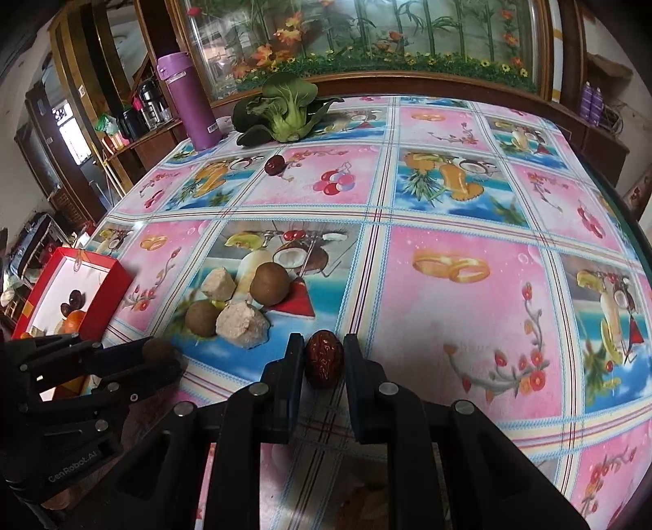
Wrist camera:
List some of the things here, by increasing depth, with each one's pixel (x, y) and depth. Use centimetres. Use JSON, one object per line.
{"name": "brown round ball", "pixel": [155, 350], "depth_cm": 12.5}
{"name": "white beige chunk", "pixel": [241, 324], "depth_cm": 12.8}
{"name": "brown round ball", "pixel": [201, 317], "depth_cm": 13.5}
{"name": "brown round ball", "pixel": [270, 284], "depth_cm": 14.1}
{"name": "white beige chunk", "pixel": [218, 285], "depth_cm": 15.3}
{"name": "brown round ball", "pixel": [276, 164], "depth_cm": 25.6}
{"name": "purple thermos", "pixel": [182, 105], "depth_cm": 32.9}

